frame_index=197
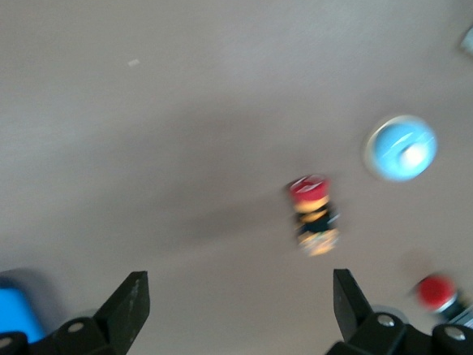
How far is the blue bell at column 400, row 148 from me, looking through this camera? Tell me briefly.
I'd say 29.7 centimeters.
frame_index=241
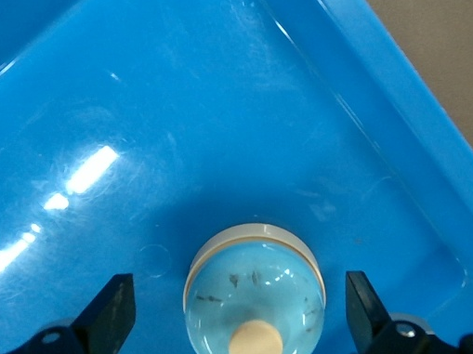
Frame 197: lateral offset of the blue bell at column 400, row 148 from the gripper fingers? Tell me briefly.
Around 14.4 centimeters right.
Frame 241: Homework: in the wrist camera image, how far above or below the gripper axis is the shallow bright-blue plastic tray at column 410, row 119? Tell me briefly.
Should be 7.3 centimeters up.
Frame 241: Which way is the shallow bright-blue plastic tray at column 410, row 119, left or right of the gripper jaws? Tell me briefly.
Right.
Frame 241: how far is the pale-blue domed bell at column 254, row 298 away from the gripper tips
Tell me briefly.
About 2.9 centimeters from the pale-blue domed bell at column 254, row 298.
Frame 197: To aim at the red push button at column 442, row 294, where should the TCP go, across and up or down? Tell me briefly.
That's 21.3 centimeters right and 10.8 centimeters down.
